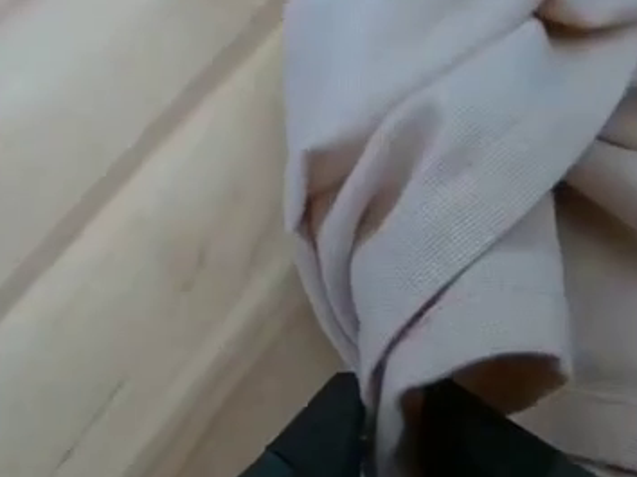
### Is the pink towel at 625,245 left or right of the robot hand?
Right for the pink towel at 625,245.

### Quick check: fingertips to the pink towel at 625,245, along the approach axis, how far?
Close to 34 millimeters.

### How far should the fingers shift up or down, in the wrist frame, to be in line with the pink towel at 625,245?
Jog 21 millimeters up.

